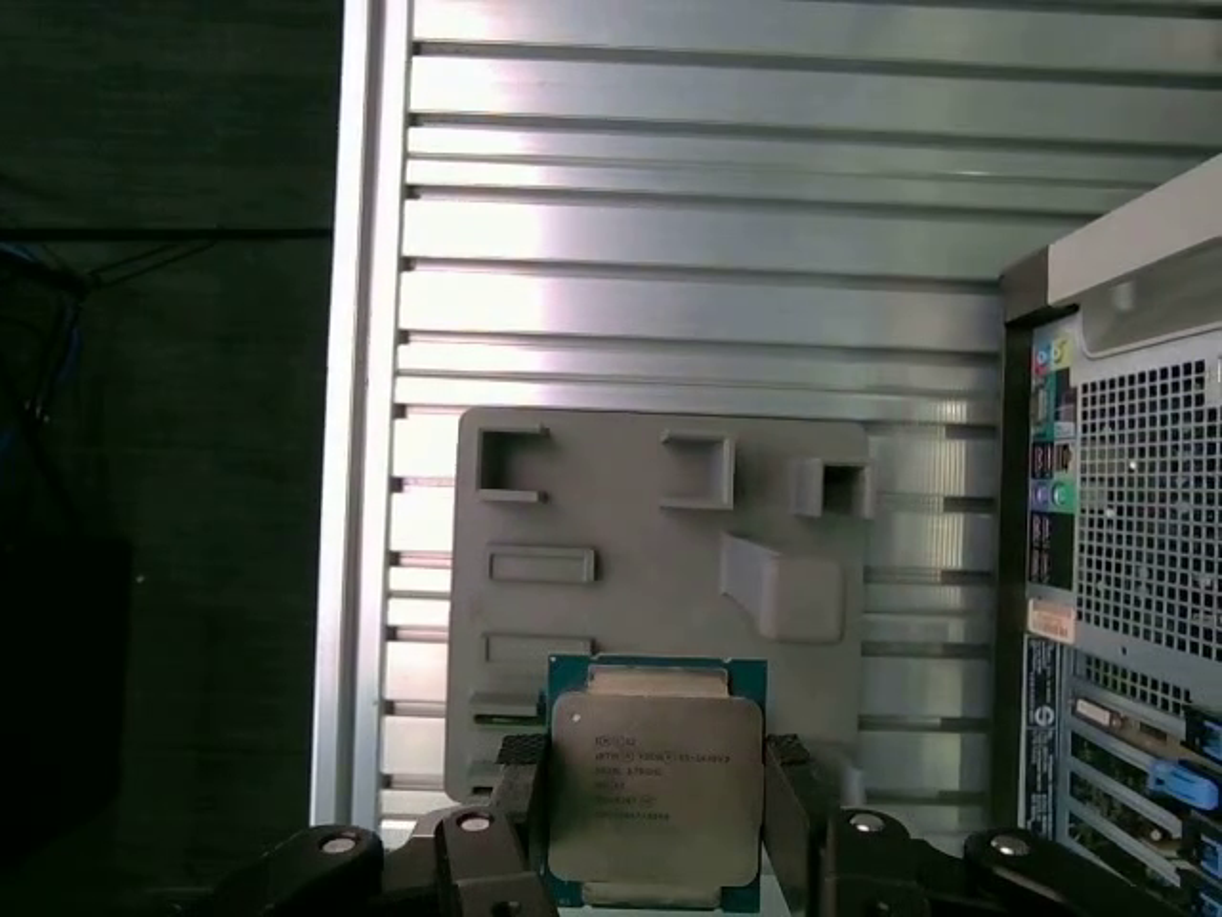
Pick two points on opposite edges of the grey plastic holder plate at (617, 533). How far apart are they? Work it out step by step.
Real span ≈ 21.5 cm
Edge pixels: (453, 601), (859, 618)
Span in the image = √((859 − 453)² + (618 − 601)²) = 406 px
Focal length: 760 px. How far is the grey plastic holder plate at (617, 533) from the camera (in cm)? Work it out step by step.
Distance from the camera = focal length × real span ÷ span in the image = 760 × 21.5 ÷ 406 = 40.2 cm
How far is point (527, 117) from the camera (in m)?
0.414
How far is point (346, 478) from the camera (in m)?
0.406
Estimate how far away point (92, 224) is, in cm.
124.2
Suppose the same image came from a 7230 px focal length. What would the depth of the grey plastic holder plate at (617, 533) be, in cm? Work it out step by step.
Distance from the camera = focal length × real span ÷ span in the image = 7230 × 21.5 ÷ 406 = 382.9 cm
